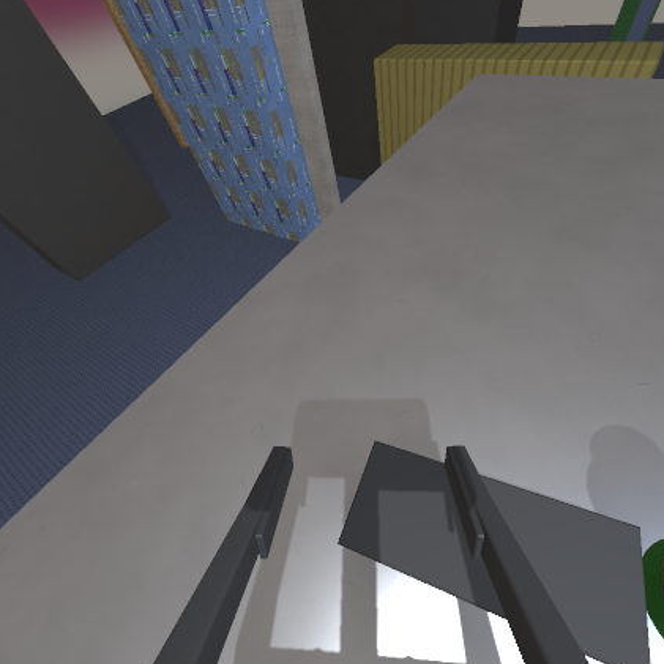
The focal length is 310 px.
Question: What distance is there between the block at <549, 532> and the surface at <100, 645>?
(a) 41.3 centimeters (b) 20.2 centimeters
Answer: (b)

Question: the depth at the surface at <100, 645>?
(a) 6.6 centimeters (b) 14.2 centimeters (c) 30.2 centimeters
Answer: (b)

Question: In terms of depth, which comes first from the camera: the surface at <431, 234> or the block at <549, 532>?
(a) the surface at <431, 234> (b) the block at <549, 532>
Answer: (b)

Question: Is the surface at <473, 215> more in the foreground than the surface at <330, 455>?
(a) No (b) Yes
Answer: (a)

